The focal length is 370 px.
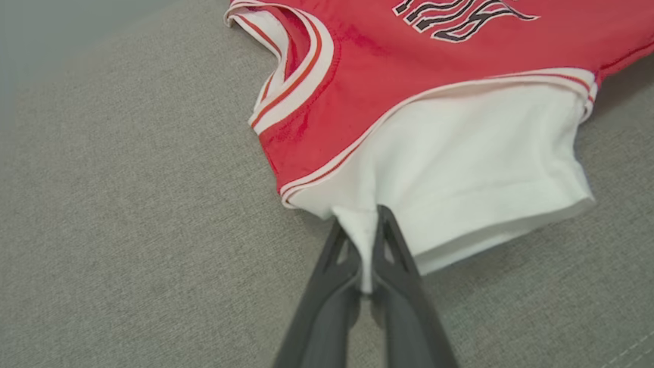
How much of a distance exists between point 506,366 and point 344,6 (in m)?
0.281

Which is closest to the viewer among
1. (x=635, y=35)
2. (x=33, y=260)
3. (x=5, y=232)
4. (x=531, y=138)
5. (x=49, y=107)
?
(x=531, y=138)

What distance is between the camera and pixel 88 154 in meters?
0.297

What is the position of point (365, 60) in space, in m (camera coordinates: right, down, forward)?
(0.028, -0.090, 0.271)

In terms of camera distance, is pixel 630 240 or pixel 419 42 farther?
pixel 419 42

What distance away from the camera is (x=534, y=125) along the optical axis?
15.8 cm

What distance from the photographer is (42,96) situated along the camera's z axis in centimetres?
37.6

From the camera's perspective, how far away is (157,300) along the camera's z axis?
0.214 metres

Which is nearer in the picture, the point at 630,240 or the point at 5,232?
the point at 630,240

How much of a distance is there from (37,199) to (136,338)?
157mm

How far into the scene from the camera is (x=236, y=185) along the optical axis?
0.242 m

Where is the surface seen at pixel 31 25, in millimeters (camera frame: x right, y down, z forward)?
(-490, -263, 637)

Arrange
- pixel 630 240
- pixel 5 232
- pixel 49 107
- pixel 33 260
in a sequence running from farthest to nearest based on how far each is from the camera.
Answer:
pixel 49 107, pixel 5 232, pixel 33 260, pixel 630 240

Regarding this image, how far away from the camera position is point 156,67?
0.339 meters

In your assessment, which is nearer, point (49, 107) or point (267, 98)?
point (267, 98)

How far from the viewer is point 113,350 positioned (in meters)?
0.205

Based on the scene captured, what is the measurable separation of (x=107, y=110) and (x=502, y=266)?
324 millimetres

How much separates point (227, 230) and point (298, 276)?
0.055m

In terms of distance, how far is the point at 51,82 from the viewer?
38.9 centimetres

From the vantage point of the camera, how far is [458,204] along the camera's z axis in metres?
0.138

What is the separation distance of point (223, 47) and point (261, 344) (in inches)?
9.73

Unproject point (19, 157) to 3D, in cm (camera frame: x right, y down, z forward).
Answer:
(-26.3, -2.3, 32.8)

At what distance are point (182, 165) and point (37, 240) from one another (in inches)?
4.47
